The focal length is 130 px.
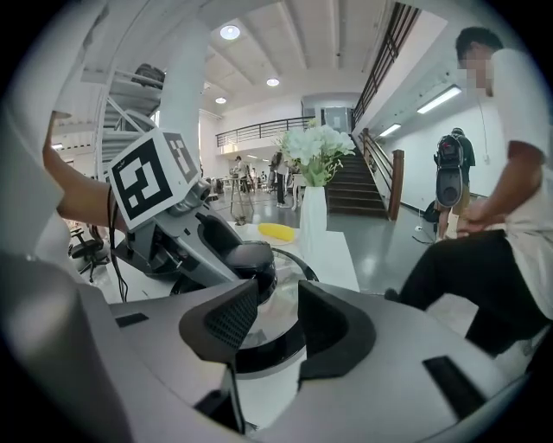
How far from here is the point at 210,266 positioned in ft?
0.369

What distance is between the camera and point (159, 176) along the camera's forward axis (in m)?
0.075

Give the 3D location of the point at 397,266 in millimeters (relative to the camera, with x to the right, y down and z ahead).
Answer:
(1190, 496, 999)

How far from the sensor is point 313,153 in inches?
8.88

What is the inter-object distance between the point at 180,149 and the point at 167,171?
44 millimetres

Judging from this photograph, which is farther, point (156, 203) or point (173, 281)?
point (173, 281)

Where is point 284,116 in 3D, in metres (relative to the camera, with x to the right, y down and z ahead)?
(0.323, -5.154, 5.768)

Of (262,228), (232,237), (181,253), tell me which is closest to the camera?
(181,253)

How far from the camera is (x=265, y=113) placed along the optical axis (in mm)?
5850

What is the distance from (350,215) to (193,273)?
2.661 metres

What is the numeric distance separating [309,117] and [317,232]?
7.336 m

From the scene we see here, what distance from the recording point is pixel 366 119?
112.16 inches

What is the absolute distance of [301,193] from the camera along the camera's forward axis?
2999 mm

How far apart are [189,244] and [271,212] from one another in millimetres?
2650

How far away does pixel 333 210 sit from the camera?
2489mm

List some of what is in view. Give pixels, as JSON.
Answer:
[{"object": "lid", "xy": [292, 275]}]

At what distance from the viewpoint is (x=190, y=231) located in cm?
11.8

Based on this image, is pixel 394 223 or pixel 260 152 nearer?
pixel 394 223
